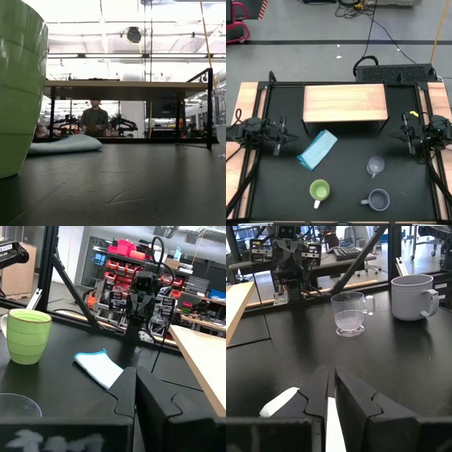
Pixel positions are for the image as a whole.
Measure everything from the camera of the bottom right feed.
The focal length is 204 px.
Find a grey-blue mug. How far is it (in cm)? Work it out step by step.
Location: (414, 297)
Opposite edges: (391, 297), (439, 297)
Size in the image = 439 − 391 = 48 px
True size ≈ 9.9 cm
Depth = focal length × true size / size in the image = 204 × 9.9 / 48 = 42.1 cm
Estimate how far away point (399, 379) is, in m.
0.316
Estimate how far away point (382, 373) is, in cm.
33.5
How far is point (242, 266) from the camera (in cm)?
114.1
